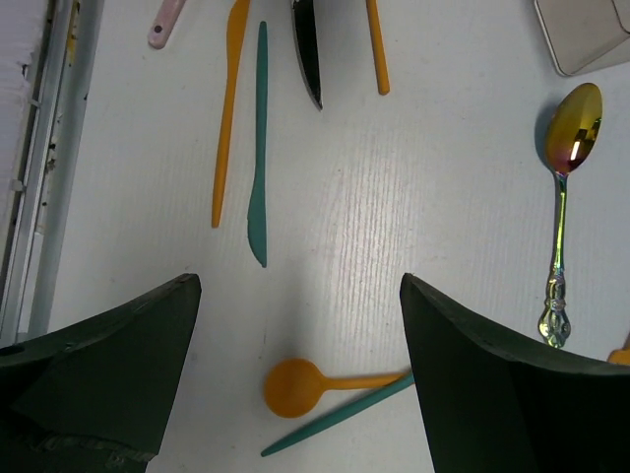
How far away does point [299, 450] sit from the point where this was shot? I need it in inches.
~11.1 inches
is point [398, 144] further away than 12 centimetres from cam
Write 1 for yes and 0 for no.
1
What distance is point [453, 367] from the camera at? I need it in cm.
~9.6 centimetres
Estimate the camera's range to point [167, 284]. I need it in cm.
~13.0 centimetres
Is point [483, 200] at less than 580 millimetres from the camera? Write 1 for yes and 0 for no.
1
